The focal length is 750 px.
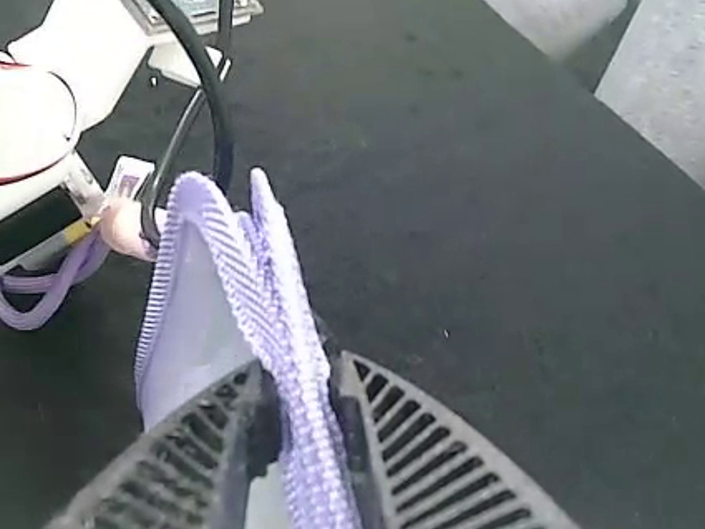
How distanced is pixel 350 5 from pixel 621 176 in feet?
0.773

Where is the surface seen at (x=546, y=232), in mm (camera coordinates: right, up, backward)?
(114, 19, -440)

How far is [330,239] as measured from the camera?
0.389 m

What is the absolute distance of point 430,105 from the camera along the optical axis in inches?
19.76

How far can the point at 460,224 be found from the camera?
0.424 m

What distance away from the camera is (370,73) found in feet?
1.669

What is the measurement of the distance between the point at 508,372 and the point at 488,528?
0.889ft

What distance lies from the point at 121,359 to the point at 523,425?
17.8 centimetres

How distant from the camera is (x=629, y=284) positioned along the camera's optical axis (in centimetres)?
42.7

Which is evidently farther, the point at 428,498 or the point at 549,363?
the point at 549,363

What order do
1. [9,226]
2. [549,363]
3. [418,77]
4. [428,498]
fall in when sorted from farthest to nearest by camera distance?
[418,77] → [549,363] → [9,226] → [428,498]

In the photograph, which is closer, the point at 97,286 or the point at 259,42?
the point at 97,286

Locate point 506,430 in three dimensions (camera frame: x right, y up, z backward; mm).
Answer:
(69, -74, -335)

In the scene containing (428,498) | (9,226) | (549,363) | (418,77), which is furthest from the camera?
(418,77)

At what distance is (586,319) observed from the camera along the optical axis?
0.398m

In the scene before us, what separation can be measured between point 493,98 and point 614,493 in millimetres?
296

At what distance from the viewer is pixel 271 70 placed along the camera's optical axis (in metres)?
0.480

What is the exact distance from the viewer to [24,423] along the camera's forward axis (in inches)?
11.01

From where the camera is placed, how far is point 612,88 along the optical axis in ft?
2.097

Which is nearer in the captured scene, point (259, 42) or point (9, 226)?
point (9, 226)

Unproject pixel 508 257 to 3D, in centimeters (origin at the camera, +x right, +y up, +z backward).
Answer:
(8.7, 0.4, -41.6)

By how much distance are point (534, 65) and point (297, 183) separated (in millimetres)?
263

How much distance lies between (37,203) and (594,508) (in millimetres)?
252
